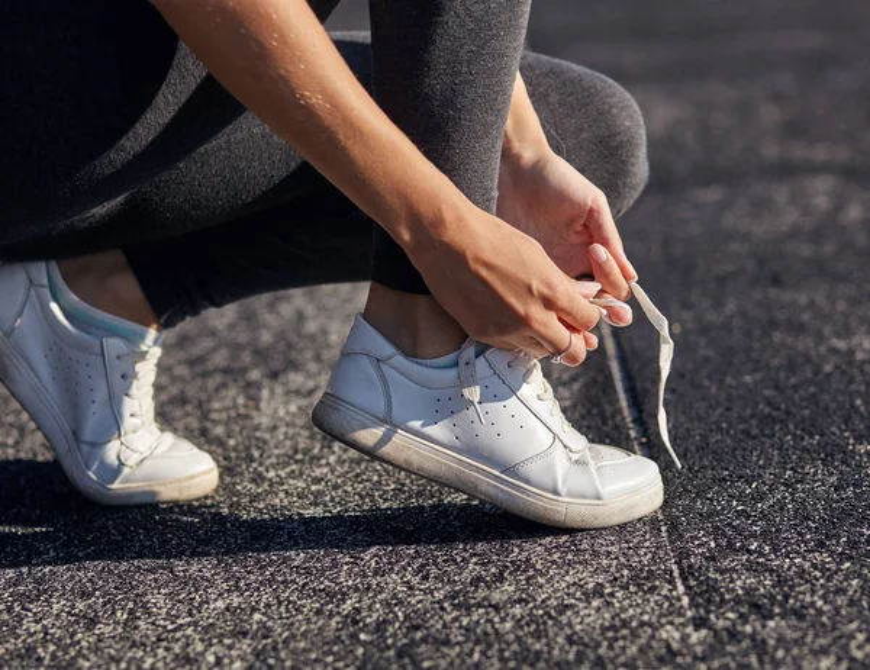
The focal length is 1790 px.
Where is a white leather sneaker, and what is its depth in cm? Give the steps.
Pixel: (482, 434)
Edge pixels: (334, 373), (659, 503)
Size in pixels = sqrt((659 - 334)^2 + (503 - 373)^2) = 350 px
Physical size ≈ 25.6 cm
Depth = focal length * physical size / size in pixels = 1790 * 25.6 / 350 = 130.9 cm
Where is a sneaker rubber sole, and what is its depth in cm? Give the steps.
Pixel: (474, 472)
Edge pixels: (312, 419), (645, 515)
Size in pixels = sqrt((645 - 312)^2 + (515 - 419)^2) = 347 px
Physical size ≈ 25.3 cm
Depth = focal length * physical size / size in pixels = 1790 * 25.3 / 347 = 130.5 cm
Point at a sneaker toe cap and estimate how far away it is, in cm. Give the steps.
Pixel: (622, 470)
Edge pixels: (590, 454), (660, 480)
Size in pixels = sqrt((660 - 590)^2 + (480 - 454)^2) = 75 px
Physical size ≈ 5.5 cm
Depth = focal length * physical size / size in pixels = 1790 * 5.5 / 75 = 131.3 cm
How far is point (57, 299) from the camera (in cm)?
142.7
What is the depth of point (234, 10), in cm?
113.4
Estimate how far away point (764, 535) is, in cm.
130.6
